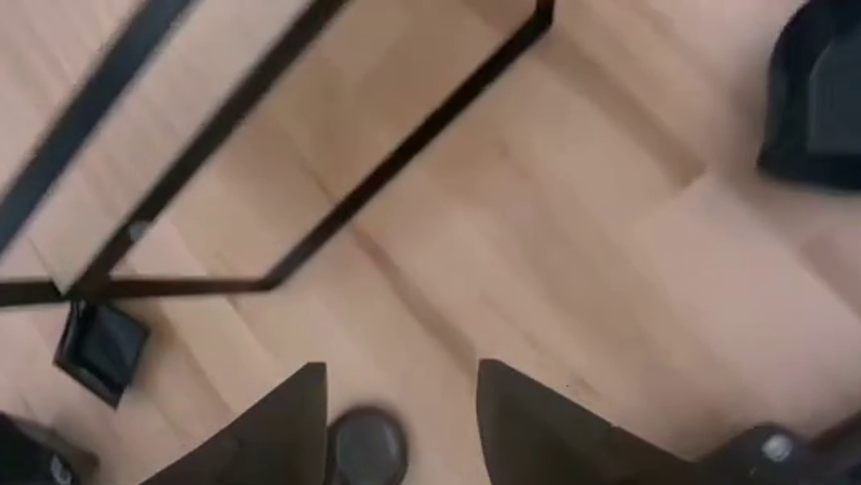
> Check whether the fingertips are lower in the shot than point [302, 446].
no
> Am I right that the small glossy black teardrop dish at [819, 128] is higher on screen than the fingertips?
yes
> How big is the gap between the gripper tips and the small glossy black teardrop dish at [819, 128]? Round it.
0.20 m
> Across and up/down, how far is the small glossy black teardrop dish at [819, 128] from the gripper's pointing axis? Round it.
right 0.16 m, then up 0.05 m
